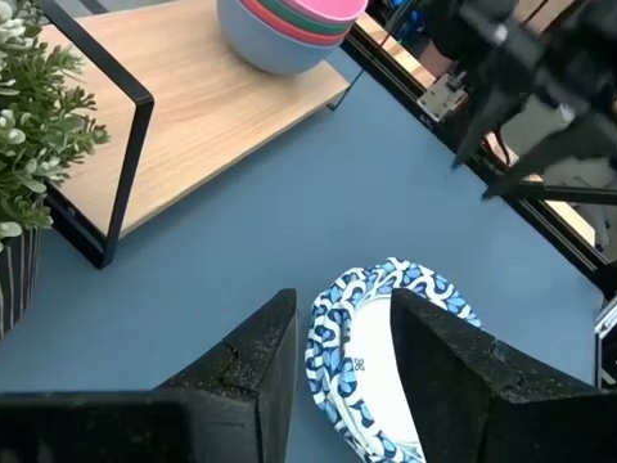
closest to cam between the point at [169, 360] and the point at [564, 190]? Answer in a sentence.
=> Of the point at [169, 360] and the point at [564, 190], the one in front from the camera's view is the point at [169, 360].
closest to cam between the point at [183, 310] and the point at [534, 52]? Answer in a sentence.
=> Of the point at [183, 310] and the point at [534, 52], the one in front from the camera's view is the point at [534, 52].
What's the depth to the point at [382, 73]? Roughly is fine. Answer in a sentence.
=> The distance between the lens and the point at [382, 73] is 74 centimeters.
